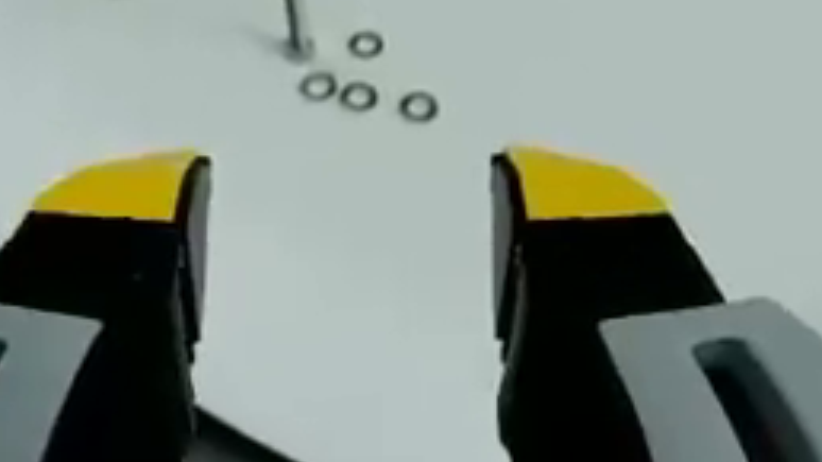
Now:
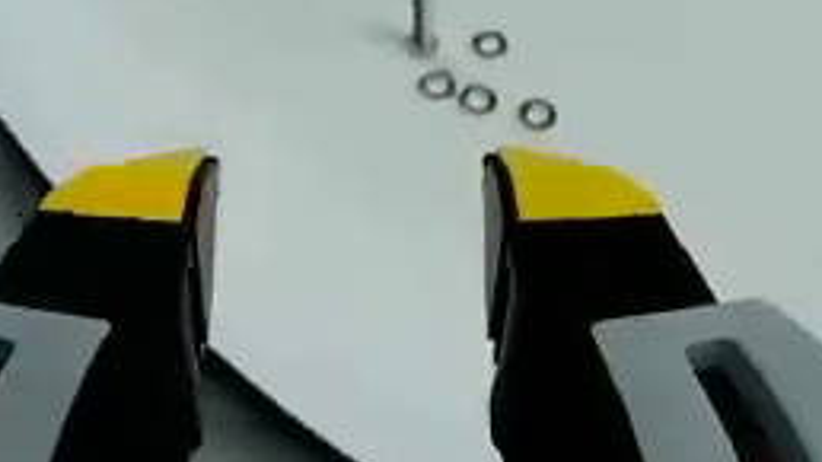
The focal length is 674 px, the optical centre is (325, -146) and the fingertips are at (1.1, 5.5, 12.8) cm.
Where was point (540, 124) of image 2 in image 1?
[422, 116]
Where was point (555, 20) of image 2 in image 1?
[430, 15]
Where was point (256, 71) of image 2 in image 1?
[141, 85]
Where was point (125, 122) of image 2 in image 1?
[22, 146]
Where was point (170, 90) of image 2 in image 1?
[60, 111]
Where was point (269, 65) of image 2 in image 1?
[152, 78]
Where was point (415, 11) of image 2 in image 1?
[289, 16]
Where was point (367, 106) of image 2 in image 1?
[254, 111]
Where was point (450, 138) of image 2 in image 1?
[339, 136]
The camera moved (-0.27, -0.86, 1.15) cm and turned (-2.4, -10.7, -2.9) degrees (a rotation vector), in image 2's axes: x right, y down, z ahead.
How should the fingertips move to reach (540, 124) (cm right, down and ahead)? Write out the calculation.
Same point in image 1: (422, 116)
Lens distortion: too large to triangulate
Depth by eye ≈ 29.4 cm
Right of the camera ≈ 10.3 cm
Down from the camera ≈ 13.0 cm
Offset = (right, down, depth) − fingertips = (10.3, 13.0, 29.4) − (1.1, 5.5, 12.8) = (9.2, 7.5, 16.6) cm
Between the fingers? no
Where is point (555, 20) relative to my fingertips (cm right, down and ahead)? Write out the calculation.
Same point in image 1: (430, 15)
Lens distortion: too large to triangulate
Depth by eye ≈ 34.8 cm
Right of the camera ≈ 12.7 cm
Down from the camera ≈ 9.1 cm
Offset = (right, down, depth) − fingertips = (12.7, 9.1, 34.8) − (1.1, 5.5, 12.8) = (11.6, 3.6, 22.0) cm
Between the fingers? no
